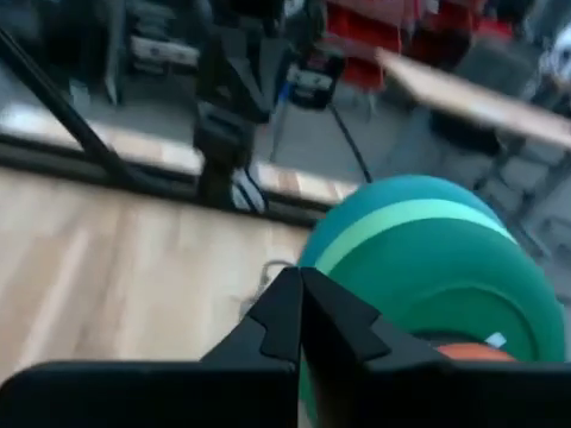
Depth-wise, of pixel column 212, row 312 and pixel column 522, row 230, the nearer is pixel column 212, row 312.
Depth-wise, of pixel column 82, row 68 and pixel column 474, row 281, the nearer is pixel column 474, row 281.
Depth-wise, of pixel column 562, row 109 and pixel column 469, row 291, the nearer is pixel column 469, row 291.
